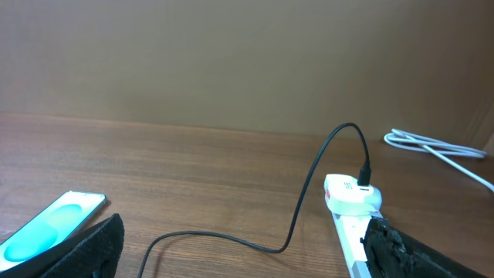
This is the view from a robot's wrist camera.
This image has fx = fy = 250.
**remaining fingertip advance to the phone near (62, 218)?**
18.2 cm

**Is the phone near (62, 218) left or right of the gripper, and by how much?**
24.3 cm to the left

